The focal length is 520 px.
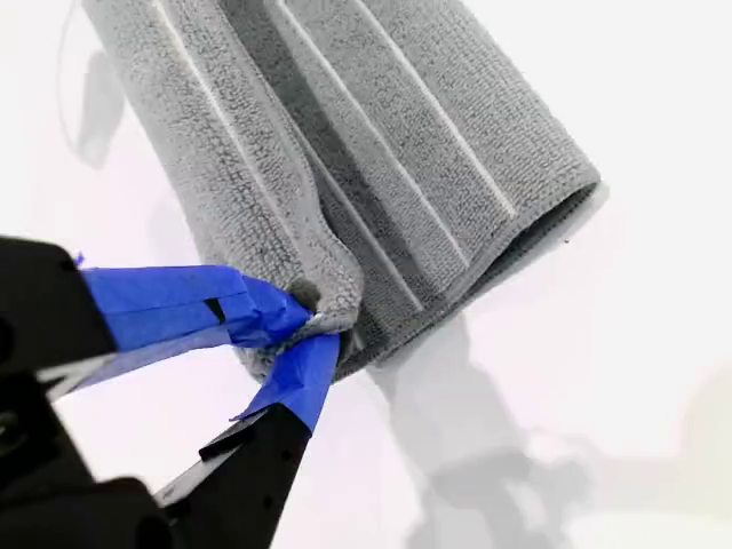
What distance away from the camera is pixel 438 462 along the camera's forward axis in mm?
194

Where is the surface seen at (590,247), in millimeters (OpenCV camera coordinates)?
(67, -8, 157)

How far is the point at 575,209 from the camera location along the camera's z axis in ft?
0.52

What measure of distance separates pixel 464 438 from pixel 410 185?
0.09 metres

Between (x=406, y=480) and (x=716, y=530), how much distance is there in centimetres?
10.2

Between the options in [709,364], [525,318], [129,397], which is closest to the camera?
[709,364]

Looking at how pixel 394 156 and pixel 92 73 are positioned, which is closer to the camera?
pixel 394 156

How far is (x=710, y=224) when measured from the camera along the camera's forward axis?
139 millimetres

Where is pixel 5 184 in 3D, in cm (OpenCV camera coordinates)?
(-29.2, -7.1, 41.4)

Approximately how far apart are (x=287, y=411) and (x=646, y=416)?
10.7 centimetres

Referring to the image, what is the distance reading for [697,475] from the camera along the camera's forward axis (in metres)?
0.14

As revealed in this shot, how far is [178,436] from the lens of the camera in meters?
0.28

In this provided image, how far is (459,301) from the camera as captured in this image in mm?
181

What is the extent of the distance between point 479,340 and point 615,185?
6.6 cm

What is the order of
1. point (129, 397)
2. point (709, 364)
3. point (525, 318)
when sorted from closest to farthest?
point (709, 364) < point (525, 318) < point (129, 397)

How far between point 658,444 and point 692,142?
86 mm

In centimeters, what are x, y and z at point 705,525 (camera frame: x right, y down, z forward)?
(9.4, 7.1, 14.5)

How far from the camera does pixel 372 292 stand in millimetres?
188

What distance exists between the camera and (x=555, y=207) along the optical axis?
16.2cm

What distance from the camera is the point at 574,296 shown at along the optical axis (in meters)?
0.16

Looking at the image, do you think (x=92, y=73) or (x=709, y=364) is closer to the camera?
(x=709, y=364)

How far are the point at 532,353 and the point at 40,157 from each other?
0.38 metres

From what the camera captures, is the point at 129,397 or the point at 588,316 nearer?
the point at 588,316
